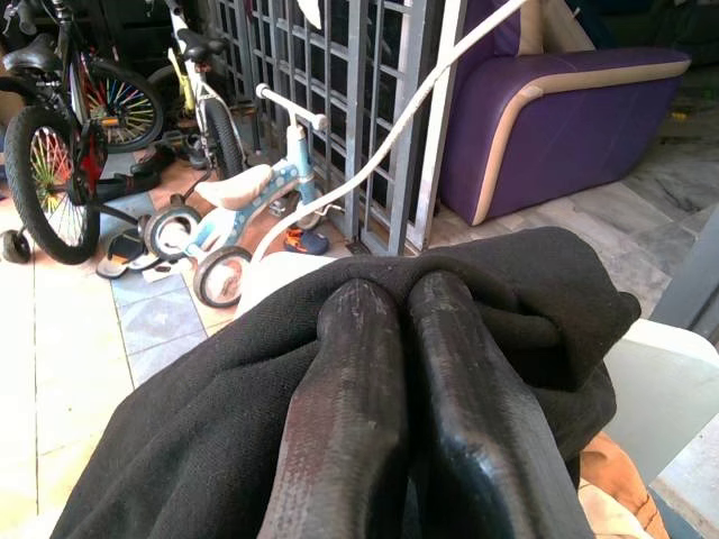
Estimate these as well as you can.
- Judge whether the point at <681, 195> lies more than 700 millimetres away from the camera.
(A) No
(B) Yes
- B
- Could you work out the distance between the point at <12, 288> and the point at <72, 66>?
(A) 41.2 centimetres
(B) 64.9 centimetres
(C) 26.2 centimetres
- B
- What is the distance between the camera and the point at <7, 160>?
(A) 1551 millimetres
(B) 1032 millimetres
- B
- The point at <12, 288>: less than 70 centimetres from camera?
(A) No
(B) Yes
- A
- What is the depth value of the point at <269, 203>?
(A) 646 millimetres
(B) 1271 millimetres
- B
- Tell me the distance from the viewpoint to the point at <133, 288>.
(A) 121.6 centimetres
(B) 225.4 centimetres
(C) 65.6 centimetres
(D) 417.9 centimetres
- A
